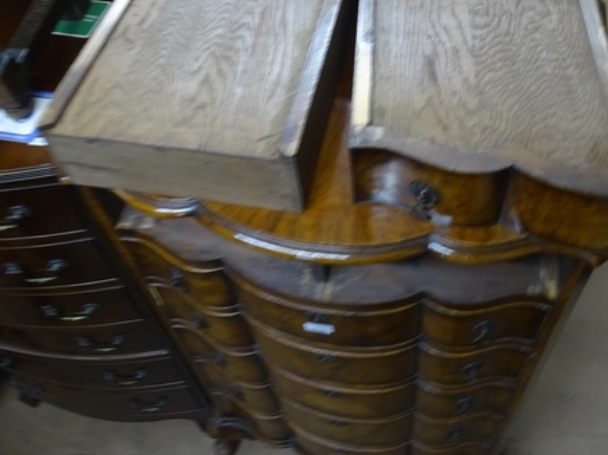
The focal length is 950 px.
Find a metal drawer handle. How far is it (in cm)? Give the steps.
Pixel: (70, 318)
Endpoints: (42, 314), (97, 310)
Span in the image = √((97 - 42)² + (314 - 310)²) = 55 px
Real span ≈ 9.5 cm
Depth = focal length · real span / span in the image = 950 · 9.5 / 55 = 164.1 cm
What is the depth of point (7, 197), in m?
1.38
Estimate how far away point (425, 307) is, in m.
1.35
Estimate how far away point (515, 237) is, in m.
1.22
